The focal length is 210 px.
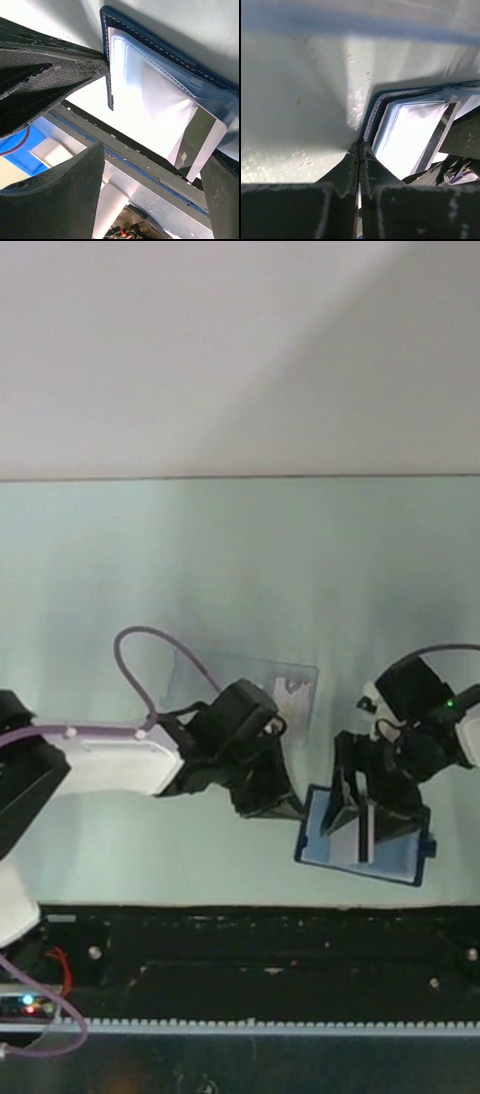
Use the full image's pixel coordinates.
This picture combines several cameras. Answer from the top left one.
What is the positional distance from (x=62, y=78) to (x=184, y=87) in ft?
0.253

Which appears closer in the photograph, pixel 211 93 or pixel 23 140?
pixel 211 93

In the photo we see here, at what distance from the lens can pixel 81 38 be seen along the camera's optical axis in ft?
0.490

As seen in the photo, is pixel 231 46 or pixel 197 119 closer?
pixel 231 46

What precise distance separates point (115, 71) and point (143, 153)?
5.14 inches

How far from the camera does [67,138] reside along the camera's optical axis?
484 millimetres

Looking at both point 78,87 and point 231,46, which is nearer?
point 231,46

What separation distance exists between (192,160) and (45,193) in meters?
0.082

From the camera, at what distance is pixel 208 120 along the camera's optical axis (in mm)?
94

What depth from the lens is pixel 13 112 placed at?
147mm

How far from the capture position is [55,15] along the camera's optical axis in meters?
0.148

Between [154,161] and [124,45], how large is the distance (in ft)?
0.515

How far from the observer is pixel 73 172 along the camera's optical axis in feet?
0.310

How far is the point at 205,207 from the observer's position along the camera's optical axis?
0.234m

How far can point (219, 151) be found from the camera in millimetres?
110

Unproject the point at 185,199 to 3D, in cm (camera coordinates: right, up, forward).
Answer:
(8.3, -10.1, 26.0)

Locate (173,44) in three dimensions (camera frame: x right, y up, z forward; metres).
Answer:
(0.025, 0.035, 0.098)
